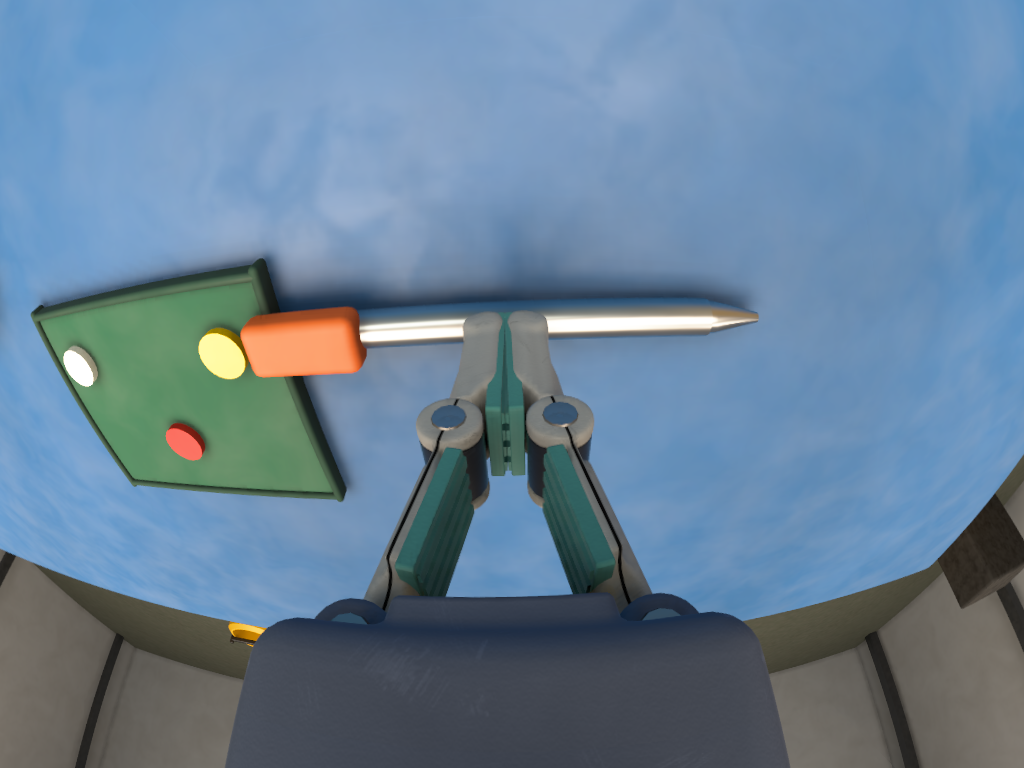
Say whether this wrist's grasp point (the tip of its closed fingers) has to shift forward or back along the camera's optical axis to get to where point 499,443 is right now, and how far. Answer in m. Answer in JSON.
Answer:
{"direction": "back", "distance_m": 0.024}

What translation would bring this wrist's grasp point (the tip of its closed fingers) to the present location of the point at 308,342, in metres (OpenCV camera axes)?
(-0.067, -0.010, 0.011)

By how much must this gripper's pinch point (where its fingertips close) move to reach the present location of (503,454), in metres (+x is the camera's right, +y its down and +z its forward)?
(-0.001, 0.021, -0.021)

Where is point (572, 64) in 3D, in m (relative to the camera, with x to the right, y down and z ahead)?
(0.018, -0.093, 0.114)

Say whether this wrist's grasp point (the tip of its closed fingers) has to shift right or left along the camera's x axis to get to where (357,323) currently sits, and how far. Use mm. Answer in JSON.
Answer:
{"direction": "left", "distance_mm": 51}

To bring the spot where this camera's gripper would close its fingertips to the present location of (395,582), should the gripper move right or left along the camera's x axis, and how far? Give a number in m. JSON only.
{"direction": "left", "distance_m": 0.019}

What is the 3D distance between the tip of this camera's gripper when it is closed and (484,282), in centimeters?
3.9

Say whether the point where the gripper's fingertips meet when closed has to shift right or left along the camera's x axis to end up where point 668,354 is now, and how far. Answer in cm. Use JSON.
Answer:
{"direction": "right", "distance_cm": 6.4}

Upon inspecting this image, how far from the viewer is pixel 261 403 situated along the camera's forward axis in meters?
0.182

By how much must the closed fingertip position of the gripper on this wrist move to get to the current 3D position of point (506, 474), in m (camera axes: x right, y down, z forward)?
(-0.001, 0.047, 0.084)

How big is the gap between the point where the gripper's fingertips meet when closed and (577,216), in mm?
56

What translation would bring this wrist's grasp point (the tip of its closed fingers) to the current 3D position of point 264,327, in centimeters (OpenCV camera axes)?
(-8.4, -1.6, 0.9)

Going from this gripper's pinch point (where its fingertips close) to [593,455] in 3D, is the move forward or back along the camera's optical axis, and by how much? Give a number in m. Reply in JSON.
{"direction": "forward", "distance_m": 0.077}

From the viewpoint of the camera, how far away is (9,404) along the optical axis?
19.3 cm

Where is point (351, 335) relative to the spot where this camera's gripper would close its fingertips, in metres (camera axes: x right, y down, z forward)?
(-0.052, -0.012, 0.012)

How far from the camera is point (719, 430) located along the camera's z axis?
20.5cm

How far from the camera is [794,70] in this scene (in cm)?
10.8

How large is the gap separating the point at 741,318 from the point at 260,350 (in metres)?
0.173
